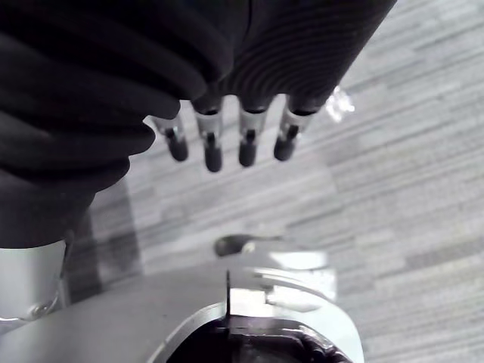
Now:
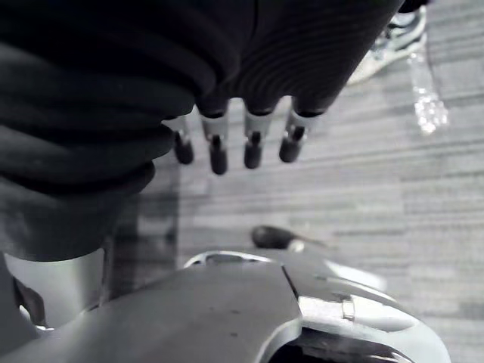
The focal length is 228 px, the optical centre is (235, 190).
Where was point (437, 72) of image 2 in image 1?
hidden
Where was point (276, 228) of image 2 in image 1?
[235, 234]
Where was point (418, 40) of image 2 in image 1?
hidden
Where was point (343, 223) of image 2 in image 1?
[292, 215]
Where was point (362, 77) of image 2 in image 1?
hidden
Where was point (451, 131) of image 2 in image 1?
[357, 114]
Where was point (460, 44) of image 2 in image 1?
hidden
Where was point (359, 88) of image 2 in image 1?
hidden
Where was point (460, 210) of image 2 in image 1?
[381, 178]
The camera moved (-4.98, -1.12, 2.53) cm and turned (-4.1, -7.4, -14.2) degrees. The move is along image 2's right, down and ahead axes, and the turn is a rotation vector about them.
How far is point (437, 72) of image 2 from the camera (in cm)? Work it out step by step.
Same point in image 1: hidden, so can't triangulate
Depth ≈ 49.2 cm
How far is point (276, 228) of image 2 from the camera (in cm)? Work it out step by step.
Same point in image 1: (235, 234)
Lens distortion: small
Corrected for the turn = (235, 234) rotated by (4.1, 7.4, 14.2) degrees = (255, 220)
Parallax in x = 255 − 276 = -21 px
Pixels from centre = 255 − 235 = 20 px
Depth = (focal length × move right − pixels from centre × move ahead) / parallax = (228 × (-4.98) − 20 × 2.53) / (-21) = (-1135.44 − 50.6) / (-21) = -1186.04 / (-21) = 56.5 cm
